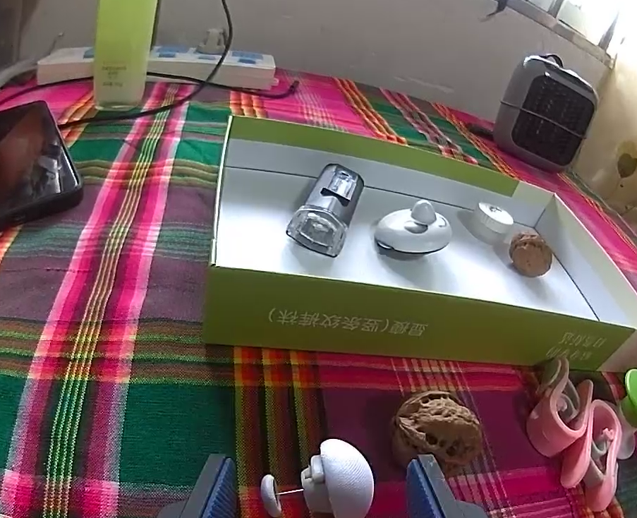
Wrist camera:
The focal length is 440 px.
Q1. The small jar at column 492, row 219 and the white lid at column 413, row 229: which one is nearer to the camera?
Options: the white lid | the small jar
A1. the white lid

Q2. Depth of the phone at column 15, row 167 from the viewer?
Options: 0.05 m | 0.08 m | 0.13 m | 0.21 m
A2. 0.21 m

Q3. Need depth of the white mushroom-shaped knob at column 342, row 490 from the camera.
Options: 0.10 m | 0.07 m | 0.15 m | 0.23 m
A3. 0.10 m

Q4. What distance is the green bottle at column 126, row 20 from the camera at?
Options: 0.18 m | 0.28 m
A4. 0.28 m

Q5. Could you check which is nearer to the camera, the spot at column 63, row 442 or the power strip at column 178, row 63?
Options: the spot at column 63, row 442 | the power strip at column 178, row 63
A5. the spot at column 63, row 442

